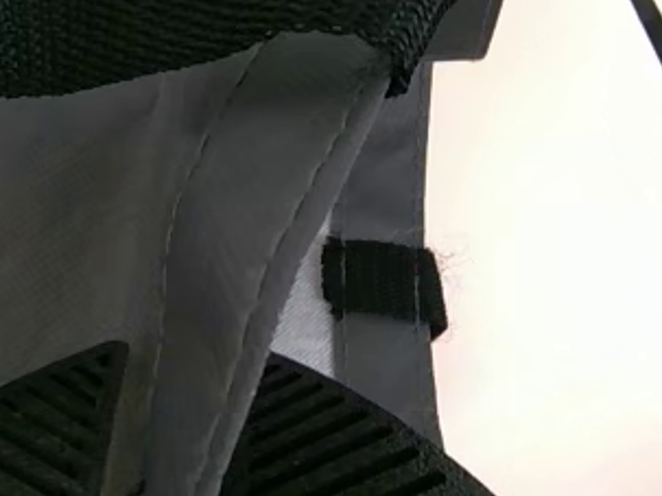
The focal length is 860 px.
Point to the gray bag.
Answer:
(221, 263)

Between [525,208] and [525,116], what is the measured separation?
5.4 cm

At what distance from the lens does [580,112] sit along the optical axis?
49.8 cm

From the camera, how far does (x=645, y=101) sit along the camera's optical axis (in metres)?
0.523

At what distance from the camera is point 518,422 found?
1.391 ft

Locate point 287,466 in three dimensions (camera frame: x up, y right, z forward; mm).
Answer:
(-25, -5, 97)

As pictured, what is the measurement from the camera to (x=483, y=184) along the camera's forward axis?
17.95 inches

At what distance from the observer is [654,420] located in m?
0.459

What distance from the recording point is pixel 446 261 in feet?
1.421

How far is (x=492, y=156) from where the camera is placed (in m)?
0.463

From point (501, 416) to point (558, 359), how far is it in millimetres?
47

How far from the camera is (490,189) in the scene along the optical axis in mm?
456

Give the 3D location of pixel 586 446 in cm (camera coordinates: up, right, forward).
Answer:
(-10.0, 12.7, 43.6)
